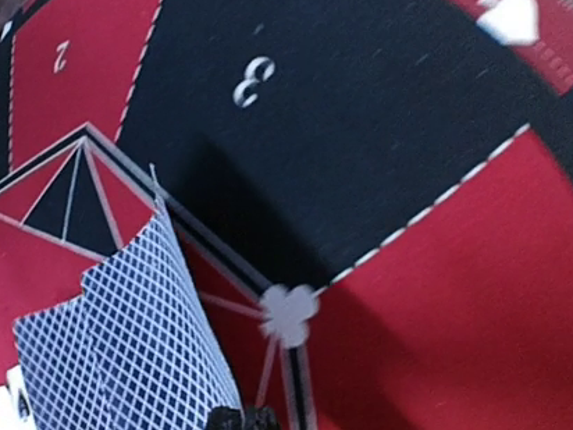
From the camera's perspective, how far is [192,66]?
0.142 meters

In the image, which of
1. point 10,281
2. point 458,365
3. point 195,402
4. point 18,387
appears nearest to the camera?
point 458,365

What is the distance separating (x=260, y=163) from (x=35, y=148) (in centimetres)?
12.9

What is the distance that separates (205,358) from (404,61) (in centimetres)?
8.9

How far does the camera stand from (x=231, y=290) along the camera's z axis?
4.96 inches

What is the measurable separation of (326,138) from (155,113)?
0.065m

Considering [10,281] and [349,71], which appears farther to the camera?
[10,281]

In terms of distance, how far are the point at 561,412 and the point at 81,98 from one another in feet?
0.624

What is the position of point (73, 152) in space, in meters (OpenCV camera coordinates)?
(-0.085, -0.024, 0.174)

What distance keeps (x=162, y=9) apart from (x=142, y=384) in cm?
12.6

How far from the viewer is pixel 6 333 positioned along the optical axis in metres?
0.196

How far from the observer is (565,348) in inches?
3.20

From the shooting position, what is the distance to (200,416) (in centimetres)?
11.2

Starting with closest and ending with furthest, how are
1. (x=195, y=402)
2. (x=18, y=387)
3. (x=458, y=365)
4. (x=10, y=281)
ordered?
(x=458, y=365) < (x=195, y=402) < (x=18, y=387) < (x=10, y=281)

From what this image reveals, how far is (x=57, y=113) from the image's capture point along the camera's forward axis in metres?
0.185

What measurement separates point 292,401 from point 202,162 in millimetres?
71

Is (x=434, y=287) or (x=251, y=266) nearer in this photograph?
(x=434, y=287)

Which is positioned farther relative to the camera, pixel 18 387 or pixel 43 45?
pixel 43 45

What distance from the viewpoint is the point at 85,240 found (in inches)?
6.44

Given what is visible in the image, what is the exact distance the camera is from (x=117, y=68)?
0.538ft

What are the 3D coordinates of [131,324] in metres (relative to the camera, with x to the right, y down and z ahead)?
(-0.045, 0.033, 0.131)

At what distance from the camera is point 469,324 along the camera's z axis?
3.64 inches

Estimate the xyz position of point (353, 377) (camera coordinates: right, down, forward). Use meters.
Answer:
(0.016, 0.038, 0.105)
